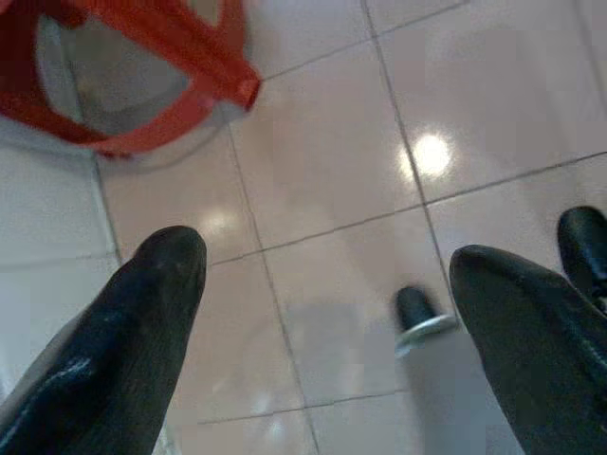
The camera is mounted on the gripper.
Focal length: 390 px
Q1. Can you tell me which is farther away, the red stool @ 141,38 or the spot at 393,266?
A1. spot at 393,266

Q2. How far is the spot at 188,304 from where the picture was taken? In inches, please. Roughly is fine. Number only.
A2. 3

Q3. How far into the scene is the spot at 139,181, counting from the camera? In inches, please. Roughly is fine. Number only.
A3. 31

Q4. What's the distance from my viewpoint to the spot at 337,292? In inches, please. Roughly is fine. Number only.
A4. 26

